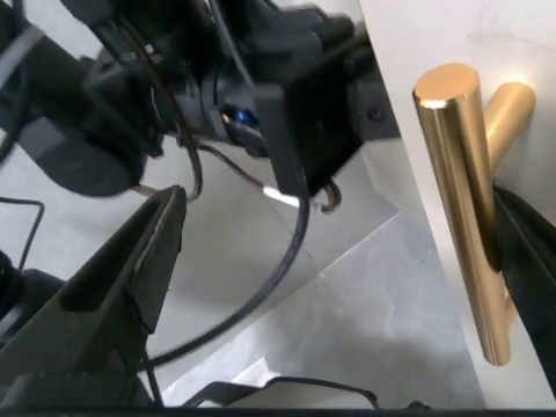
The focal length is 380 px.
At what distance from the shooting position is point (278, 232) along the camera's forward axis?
0.95 m

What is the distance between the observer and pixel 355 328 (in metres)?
0.93

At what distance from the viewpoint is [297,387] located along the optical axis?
62.2 centimetres

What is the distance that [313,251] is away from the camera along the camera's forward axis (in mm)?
1021

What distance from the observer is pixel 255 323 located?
3.655 feet

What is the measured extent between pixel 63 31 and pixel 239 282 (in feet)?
2.14

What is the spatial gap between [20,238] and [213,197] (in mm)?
369

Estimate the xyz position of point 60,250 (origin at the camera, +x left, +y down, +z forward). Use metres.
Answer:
(0.434, 0.085, 0.790)

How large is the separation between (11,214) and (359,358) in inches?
30.76

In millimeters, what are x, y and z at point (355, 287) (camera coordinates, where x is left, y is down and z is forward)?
(-203, 208, 986)

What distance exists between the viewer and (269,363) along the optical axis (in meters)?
1.01

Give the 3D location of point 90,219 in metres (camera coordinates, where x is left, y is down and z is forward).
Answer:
(0.360, 0.021, 0.758)

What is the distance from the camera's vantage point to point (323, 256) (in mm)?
1044

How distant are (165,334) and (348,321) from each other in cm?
47.6

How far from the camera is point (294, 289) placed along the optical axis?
1.09 meters

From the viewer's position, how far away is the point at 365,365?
0.87 meters

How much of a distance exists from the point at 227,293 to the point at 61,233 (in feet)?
1.36
